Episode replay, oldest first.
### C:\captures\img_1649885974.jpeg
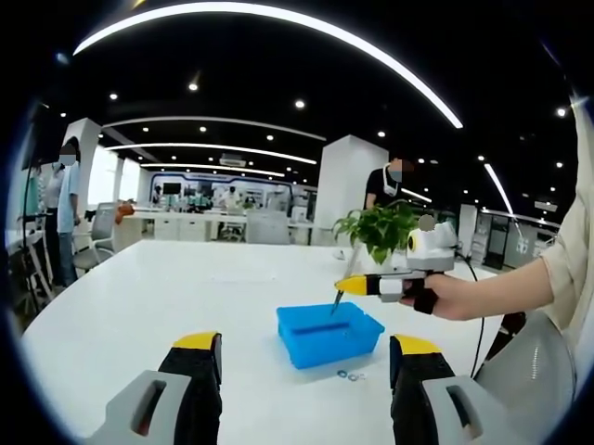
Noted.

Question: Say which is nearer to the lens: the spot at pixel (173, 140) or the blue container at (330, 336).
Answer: The blue container at (330, 336) is in front.

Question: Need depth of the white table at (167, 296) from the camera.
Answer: Its depth is about 37.4 cm.

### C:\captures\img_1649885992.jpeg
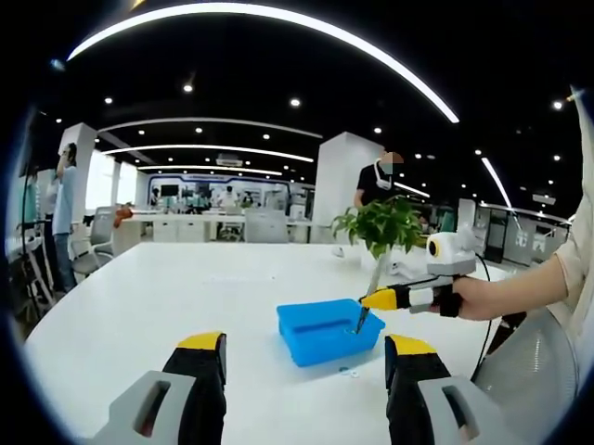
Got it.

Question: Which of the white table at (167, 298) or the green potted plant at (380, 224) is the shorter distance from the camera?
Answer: Looks like the white table.

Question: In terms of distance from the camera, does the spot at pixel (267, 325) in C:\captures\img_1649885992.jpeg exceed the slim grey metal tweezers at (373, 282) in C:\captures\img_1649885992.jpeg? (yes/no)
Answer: yes

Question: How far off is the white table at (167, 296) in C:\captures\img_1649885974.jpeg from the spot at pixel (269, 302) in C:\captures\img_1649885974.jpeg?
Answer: I'd say 26.4 cm.

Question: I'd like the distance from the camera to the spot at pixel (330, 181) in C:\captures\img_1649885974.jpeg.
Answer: Approximately 367.6 cm.

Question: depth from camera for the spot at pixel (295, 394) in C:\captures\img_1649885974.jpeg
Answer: I'd say 20.3 cm.

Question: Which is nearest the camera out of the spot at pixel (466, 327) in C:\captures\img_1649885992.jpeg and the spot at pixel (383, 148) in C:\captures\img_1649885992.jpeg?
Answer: Closer: the spot at pixel (466, 327) in C:\captures\img_1649885992.jpeg

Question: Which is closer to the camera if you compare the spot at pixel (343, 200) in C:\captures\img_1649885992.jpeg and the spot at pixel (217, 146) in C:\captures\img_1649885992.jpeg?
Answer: The spot at pixel (343, 200) in C:\captures\img_1649885992.jpeg, I think.

